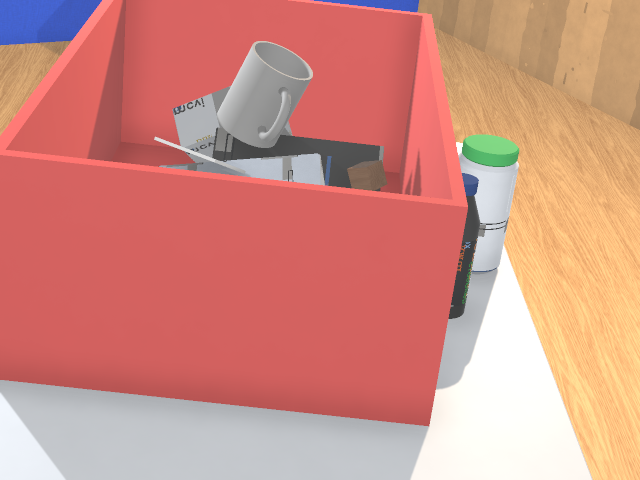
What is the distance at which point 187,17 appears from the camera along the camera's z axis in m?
1.545

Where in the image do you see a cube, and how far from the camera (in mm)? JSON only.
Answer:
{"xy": [367, 175], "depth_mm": 1378}

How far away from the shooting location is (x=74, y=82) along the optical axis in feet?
4.158

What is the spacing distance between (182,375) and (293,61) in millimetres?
465

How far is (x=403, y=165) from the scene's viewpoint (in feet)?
5.161

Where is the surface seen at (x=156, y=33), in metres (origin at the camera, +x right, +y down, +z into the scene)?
(-0.210, -0.265, 1.556)

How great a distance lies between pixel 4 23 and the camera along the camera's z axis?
4580mm

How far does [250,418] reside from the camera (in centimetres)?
108.2

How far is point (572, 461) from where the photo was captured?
1.076 metres

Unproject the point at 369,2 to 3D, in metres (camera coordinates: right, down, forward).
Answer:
(0.222, -1.063, 5.422)

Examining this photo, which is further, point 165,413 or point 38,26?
point 38,26

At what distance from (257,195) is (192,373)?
7.31 inches

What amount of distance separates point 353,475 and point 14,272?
339 mm

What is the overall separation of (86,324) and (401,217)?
0.965 ft

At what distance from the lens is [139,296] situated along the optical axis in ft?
3.453

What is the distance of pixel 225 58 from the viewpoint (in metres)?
1.567

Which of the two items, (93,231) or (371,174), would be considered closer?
(93,231)

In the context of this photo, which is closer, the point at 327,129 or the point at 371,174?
the point at 371,174
